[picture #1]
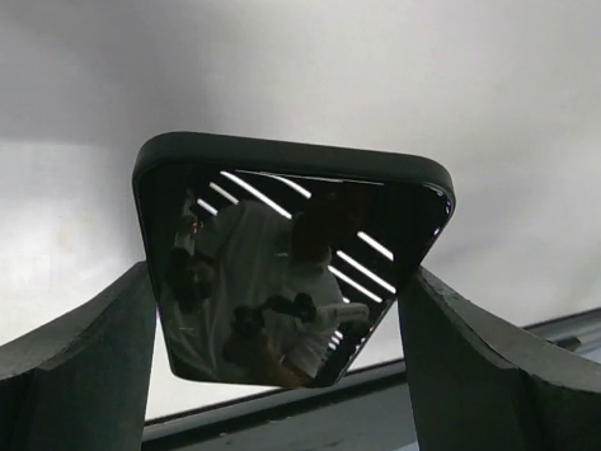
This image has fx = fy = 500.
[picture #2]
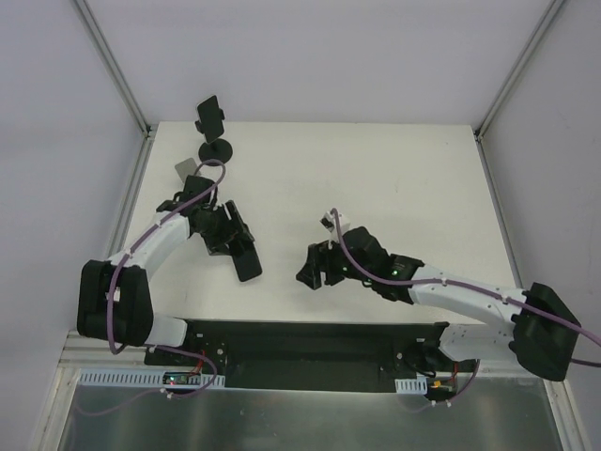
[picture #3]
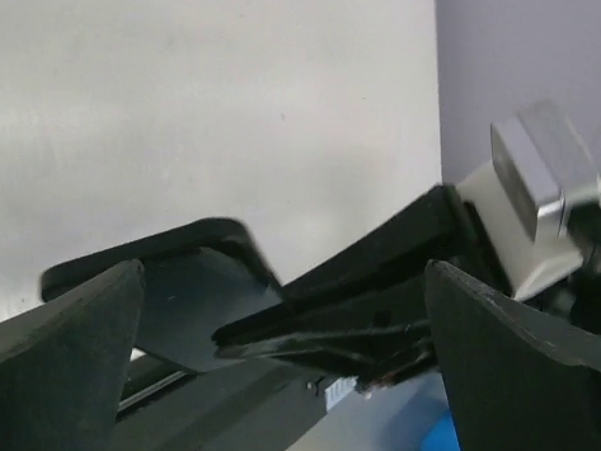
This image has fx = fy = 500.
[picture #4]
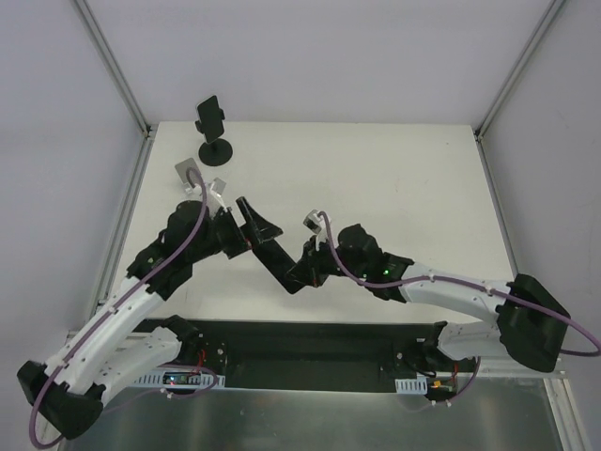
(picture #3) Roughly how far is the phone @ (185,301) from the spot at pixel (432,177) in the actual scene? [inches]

approx. 24.6 inches

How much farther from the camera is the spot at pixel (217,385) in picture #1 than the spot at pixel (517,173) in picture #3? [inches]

4.9 inches

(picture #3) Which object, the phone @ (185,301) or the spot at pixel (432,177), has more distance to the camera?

the spot at pixel (432,177)

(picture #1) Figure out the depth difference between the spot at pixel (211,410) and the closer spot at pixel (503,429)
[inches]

approx. 9.8 inches

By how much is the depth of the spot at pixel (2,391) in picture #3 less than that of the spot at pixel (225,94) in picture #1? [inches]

4.1 inches

